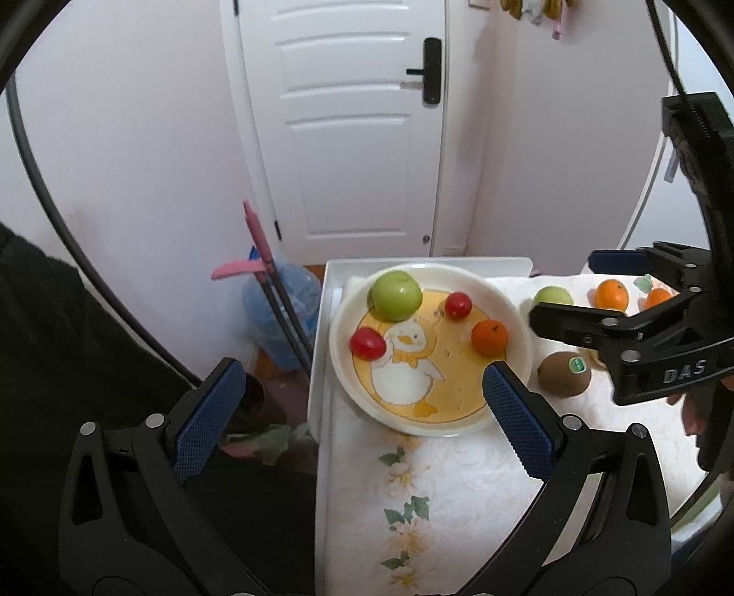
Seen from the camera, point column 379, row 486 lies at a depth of 18.5 centimeters.
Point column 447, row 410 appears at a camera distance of 22.9 centimeters.
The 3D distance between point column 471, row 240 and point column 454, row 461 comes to 126.0 centimeters.
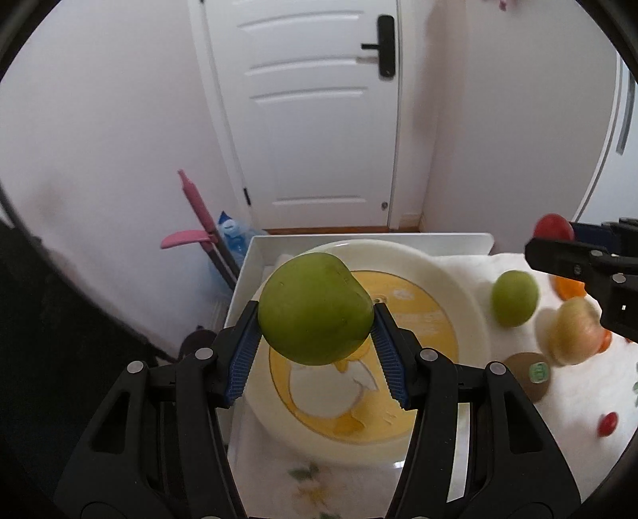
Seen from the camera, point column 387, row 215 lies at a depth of 131.2 centimeters.
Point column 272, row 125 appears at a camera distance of 96.3 centimeters.
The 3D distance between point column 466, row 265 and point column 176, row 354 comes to 85.4 centimeters.
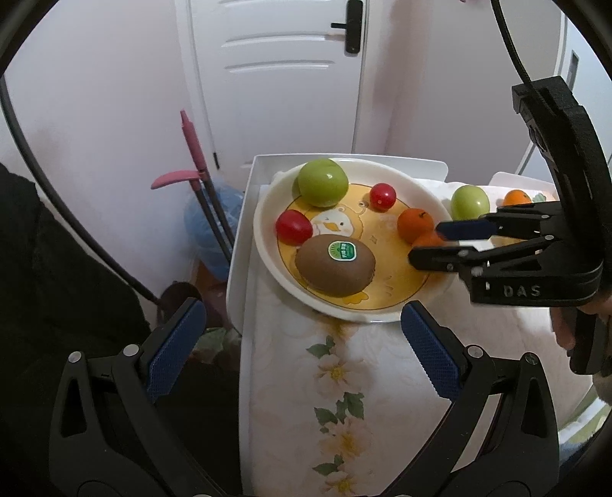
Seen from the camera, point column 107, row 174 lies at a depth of 44.4 centimeters.
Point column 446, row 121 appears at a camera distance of 61.9 centimeters.
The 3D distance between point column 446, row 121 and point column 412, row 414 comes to 81.8 centimeters.
